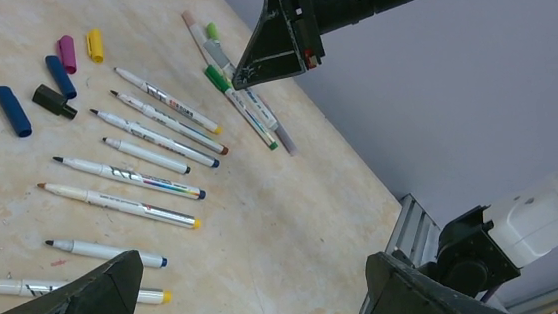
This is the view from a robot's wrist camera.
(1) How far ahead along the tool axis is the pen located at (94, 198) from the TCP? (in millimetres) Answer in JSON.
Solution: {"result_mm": 116}
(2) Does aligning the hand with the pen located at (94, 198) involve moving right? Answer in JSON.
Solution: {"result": false}
